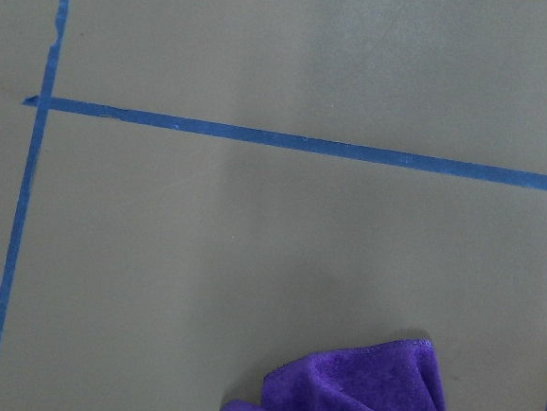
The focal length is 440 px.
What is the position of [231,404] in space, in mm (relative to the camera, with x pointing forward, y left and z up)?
(294, 28, -134)

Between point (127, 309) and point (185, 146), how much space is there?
12.8cm

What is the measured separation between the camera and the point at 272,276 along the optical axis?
0.309 metres

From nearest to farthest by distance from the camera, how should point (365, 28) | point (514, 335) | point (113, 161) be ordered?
point (514, 335), point (365, 28), point (113, 161)

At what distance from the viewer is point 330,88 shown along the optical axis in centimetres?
30.9

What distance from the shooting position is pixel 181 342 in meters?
0.316

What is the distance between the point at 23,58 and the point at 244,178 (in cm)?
20.5

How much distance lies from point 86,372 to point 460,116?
12.75 inches

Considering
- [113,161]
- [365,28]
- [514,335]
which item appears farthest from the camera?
[113,161]

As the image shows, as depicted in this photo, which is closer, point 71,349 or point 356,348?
point 356,348

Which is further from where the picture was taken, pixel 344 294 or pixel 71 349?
pixel 71 349

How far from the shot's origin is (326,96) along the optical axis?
309 millimetres

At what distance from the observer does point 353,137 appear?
305 millimetres

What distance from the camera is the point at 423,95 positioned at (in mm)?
300

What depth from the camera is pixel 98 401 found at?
1.056 ft

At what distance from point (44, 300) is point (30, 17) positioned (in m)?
0.223

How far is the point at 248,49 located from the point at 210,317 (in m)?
0.196

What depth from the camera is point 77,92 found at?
33.7cm

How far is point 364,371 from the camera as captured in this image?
0.927 ft

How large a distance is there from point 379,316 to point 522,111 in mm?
166

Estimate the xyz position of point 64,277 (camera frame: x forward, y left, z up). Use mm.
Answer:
(331, 158, -55)

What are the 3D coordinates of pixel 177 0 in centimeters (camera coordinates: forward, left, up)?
(32.9, 7.2, 15.4)

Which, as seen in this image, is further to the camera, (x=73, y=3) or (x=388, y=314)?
(x=73, y=3)
